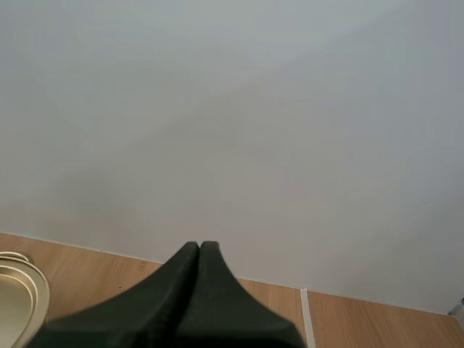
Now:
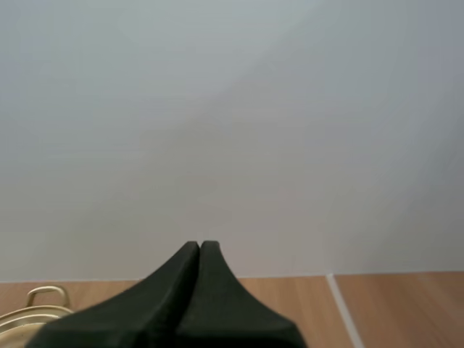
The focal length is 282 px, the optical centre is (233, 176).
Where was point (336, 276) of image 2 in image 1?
[308, 292]
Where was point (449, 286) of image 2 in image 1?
[412, 323]
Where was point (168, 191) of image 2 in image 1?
[161, 177]
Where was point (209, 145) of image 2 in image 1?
[214, 141]
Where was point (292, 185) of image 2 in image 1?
[290, 200]
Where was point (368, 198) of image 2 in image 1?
[362, 228]
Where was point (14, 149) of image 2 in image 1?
out of view
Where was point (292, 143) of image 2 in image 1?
[302, 159]
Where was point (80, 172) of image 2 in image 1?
[70, 137]
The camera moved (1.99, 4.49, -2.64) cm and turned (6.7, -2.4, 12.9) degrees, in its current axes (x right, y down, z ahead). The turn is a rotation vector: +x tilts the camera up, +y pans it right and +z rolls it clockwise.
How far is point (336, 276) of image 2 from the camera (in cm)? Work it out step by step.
Match in image 1: (308, 292)
Lens distortion: small
Without the rotation = (308, 292) rotated by (-6.7, 2.4, -12.9) degrees = (355, 311)
Parallax in y = 311 - 276 = 35 px
Pixels from centre = 311 - 176 = 135 px
Depth = (focal length * move down - pixels from centre * move ahead) / parallax = (282 * 4.49 - 135 * (-2.64)) / 35 = (1266.18 - (-356.4)) / 35 = 1622.58 / 35 = 46.4 cm
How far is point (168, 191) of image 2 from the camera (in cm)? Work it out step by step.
Match in image 1: (161, 177)
Lens distortion: small
Without the rotation = (161, 177) rotated by (-6.7, 2.4, -12.9) degrees = (178, 225)
Parallax in y = 225 - 191 = 34 px
Pixels from centre = 225 - 176 = 49 px
Depth = (focal length * move down - pixels from centre * move ahead) / parallax = (282 * 4.49 - 49 * (-2.64)) / 34 = (1266.18 - (-129.36)) / 34 = 1395.54 / 34 = 41.0 cm
